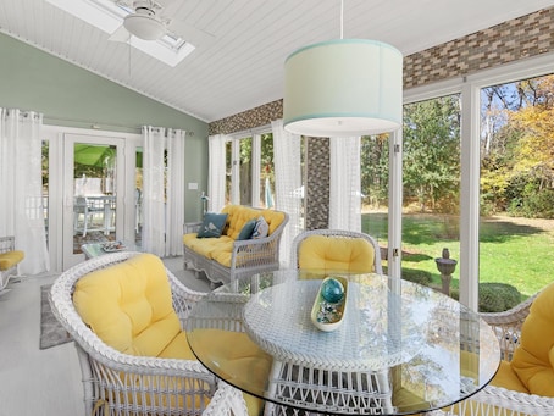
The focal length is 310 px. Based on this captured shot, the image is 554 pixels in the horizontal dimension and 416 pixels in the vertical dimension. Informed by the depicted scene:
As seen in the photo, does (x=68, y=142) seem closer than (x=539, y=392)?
No

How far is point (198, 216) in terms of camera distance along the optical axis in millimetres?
6020

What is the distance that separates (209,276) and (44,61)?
3.86 m

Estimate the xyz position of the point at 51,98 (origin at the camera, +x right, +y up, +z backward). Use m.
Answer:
(-3.22, 1.60, -4.55)

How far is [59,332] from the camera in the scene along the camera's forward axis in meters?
2.91

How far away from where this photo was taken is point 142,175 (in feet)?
17.5

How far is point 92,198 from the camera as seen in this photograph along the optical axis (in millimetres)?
5061

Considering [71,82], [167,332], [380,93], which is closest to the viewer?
[380,93]

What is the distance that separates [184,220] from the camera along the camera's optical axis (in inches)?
233

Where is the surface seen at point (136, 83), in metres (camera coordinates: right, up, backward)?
(-2.23, 2.01, -4.95)

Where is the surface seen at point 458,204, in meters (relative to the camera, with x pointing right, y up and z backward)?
(1.46, 0.04, -2.41)

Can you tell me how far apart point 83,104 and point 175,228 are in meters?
2.40

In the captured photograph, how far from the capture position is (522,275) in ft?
7.19

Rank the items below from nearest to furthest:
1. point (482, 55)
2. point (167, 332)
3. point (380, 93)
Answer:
1. point (380, 93)
2. point (167, 332)
3. point (482, 55)

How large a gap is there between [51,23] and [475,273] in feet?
16.8

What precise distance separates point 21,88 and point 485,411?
5789 millimetres

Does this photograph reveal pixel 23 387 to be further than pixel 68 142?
No

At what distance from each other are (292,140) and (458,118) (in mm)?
2033

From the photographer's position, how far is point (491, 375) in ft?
3.33

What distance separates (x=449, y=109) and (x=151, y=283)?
2.53 meters

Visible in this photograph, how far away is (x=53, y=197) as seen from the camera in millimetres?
4720

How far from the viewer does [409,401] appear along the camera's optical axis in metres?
0.94

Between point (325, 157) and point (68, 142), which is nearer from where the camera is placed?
point (325, 157)
